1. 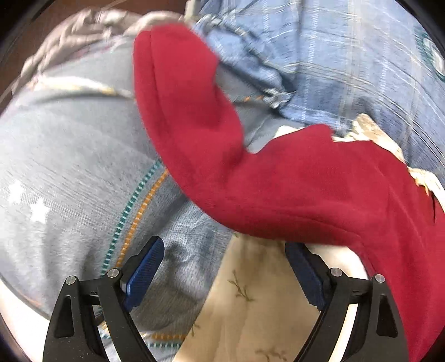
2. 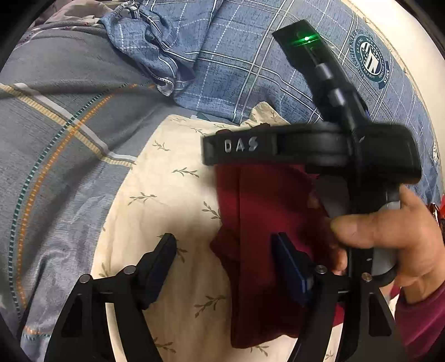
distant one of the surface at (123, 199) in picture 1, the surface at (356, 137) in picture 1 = the surface at (356, 137) in picture 1
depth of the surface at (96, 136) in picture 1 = 96 mm
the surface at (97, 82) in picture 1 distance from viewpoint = 99 mm
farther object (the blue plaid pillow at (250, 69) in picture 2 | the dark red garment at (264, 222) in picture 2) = the blue plaid pillow
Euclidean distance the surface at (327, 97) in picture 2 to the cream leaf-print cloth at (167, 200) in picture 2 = 139 mm
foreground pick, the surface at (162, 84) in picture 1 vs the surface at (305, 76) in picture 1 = the surface at (162, 84) in picture 1
